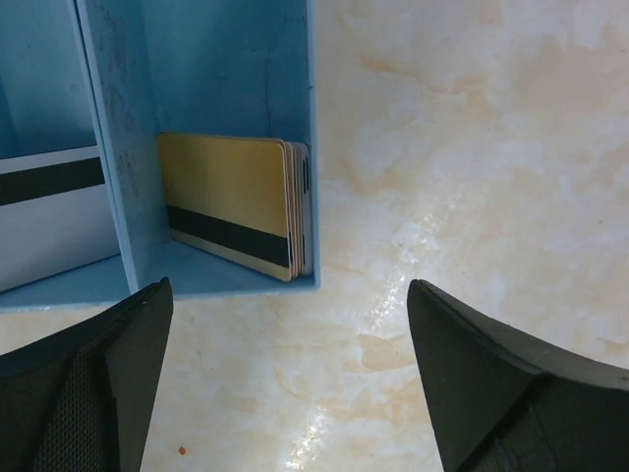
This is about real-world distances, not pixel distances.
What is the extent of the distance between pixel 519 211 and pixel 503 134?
0.149 ft

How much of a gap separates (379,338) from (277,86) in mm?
160

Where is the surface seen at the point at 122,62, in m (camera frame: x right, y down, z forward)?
(-0.075, -0.068, 0.160)

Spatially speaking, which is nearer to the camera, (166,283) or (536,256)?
(166,283)

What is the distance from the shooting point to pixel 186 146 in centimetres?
18.7

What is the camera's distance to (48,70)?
0.649 feet

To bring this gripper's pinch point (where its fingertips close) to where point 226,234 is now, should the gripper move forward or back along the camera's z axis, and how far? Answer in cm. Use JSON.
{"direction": "forward", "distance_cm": 3.5}

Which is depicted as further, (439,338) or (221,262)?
(221,262)

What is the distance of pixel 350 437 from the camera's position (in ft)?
0.97

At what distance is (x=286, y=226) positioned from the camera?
0.16 metres

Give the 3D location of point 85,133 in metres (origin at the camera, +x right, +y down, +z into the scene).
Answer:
(-0.117, -0.052, 0.209)

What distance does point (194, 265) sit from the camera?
0.19m

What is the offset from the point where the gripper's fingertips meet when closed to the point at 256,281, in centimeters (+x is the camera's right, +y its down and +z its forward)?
(-1.5, -0.1, 2.4)

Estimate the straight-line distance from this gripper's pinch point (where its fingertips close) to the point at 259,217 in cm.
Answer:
3.6

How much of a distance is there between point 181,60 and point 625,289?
28.4 cm

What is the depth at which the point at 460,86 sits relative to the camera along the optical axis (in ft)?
0.71

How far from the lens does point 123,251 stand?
157mm

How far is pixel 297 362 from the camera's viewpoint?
26.9 centimetres

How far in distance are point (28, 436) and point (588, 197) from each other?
10.57 inches

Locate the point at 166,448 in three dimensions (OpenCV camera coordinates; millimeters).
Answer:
(-104, 149, 290)

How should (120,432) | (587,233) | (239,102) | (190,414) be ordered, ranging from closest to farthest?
(120,432) < (239,102) < (587,233) < (190,414)

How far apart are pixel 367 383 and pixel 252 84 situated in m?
0.20

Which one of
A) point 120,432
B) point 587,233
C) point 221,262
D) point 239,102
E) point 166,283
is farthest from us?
point 587,233

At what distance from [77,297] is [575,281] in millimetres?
269

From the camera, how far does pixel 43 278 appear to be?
0.602ft

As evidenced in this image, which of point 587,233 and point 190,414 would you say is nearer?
point 587,233

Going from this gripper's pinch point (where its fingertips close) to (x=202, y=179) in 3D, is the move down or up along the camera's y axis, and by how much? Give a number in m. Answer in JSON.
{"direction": "up", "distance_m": 0.044}
